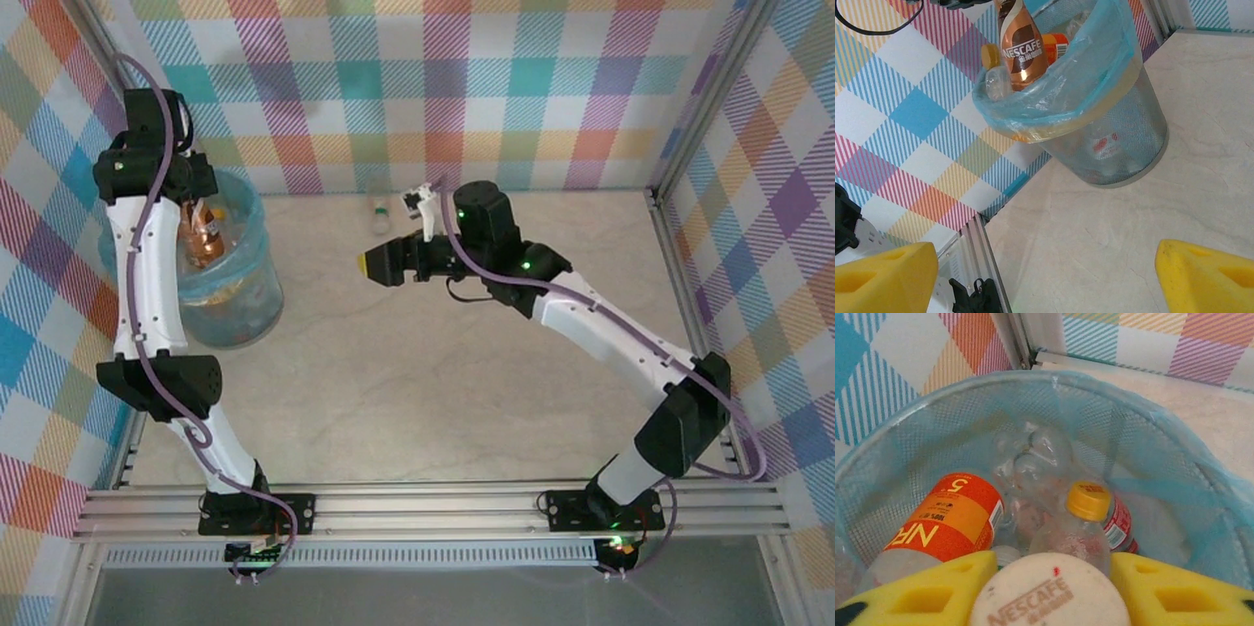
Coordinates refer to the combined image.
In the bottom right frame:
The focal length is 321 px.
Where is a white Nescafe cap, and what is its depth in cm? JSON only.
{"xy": [1049, 605], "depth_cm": 6.3}
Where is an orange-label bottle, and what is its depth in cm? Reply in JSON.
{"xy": [946, 519], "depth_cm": 19.7}
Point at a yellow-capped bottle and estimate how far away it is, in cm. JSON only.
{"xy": [1087, 502], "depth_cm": 22.1}
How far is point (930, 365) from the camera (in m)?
0.38
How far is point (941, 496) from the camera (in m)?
0.21
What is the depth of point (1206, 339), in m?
0.44
